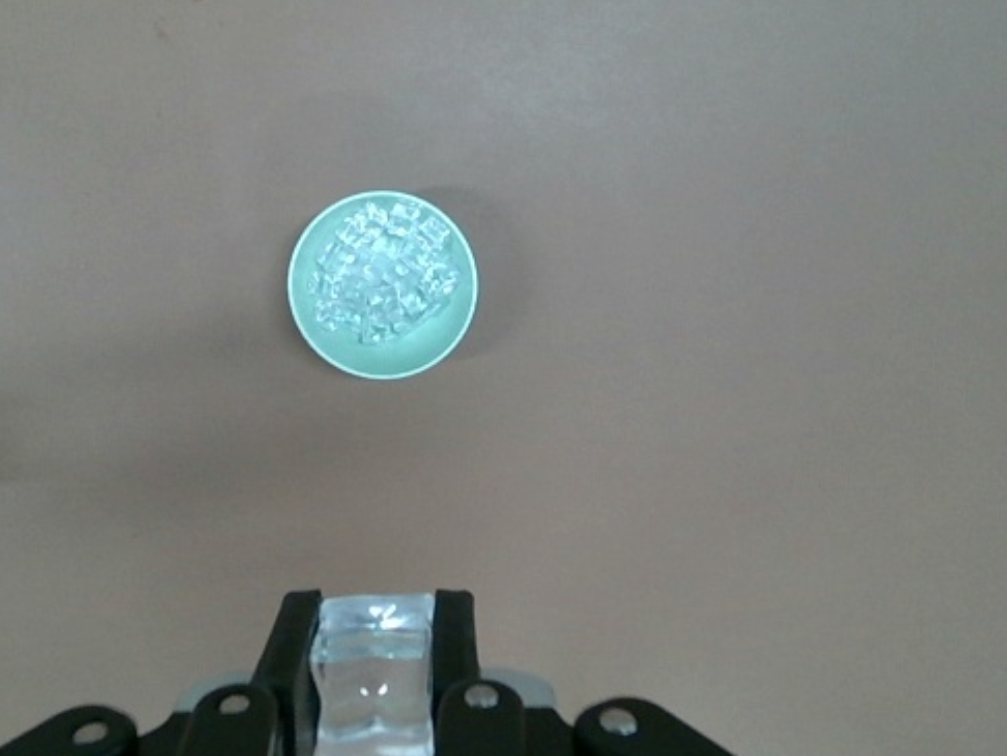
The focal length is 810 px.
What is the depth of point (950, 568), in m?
0.675
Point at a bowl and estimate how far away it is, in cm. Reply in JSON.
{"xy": [305, 311], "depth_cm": 58.7}
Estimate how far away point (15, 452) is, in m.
0.649
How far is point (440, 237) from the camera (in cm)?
57.5
